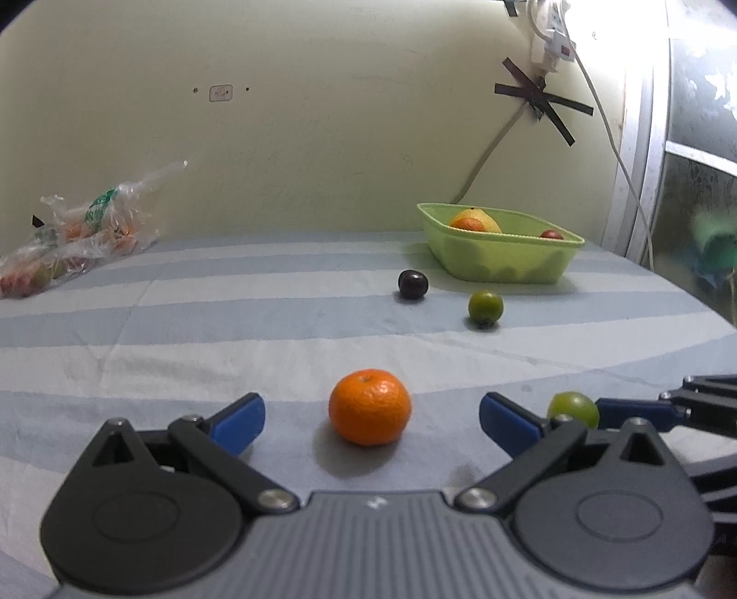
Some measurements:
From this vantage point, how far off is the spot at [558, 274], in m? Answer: ~0.335 meters
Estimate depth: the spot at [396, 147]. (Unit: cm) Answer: ~46.1 centimeters
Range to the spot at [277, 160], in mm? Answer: ~435 millimeters
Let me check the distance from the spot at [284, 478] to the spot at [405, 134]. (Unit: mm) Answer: ~473 millimeters
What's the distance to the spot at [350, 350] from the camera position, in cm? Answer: ~22.3 centimeters
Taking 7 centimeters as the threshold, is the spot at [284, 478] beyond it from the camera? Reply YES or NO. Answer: YES
